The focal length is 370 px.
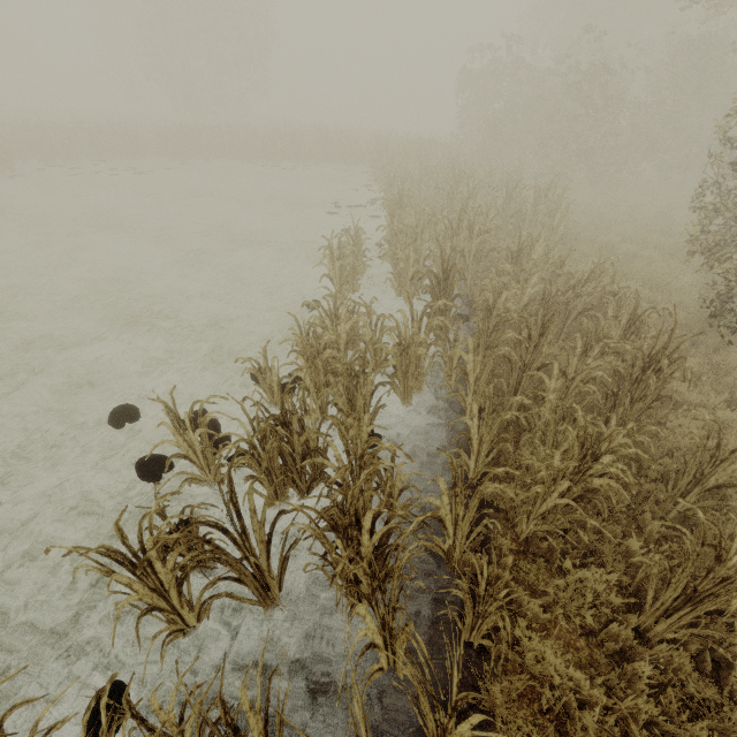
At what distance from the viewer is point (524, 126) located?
19797 millimetres

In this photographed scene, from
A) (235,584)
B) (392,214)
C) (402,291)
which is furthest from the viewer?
(392,214)

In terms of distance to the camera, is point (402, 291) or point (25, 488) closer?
point (25, 488)

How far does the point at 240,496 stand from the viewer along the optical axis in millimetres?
4801

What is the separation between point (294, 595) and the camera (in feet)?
12.4

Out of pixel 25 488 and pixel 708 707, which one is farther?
pixel 25 488

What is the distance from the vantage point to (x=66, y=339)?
7.93 m

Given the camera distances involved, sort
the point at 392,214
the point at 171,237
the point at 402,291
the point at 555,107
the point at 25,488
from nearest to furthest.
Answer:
1. the point at 25,488
2. the point at 402,291
3. the point at 392,214
4. the point at 171,237
5. the point at 555,107

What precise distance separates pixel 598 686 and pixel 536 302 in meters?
5.18

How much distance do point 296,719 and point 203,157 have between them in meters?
28.3

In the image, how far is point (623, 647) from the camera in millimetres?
3311

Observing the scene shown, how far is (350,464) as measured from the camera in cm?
321

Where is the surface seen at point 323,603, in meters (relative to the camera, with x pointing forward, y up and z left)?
(3.69, -2.36, 0.46)

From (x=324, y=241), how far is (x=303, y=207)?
4.32 metres

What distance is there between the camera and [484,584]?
114 inches

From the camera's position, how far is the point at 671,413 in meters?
5.11

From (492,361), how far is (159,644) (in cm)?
483

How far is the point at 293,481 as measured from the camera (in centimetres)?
445

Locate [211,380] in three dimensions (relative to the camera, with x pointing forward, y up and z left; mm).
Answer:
(6945, -228, 2963)

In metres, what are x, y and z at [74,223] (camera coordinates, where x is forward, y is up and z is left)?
(13.65, 5.35, 10.90)

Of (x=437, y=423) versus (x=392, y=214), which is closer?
(x=437, y=423)
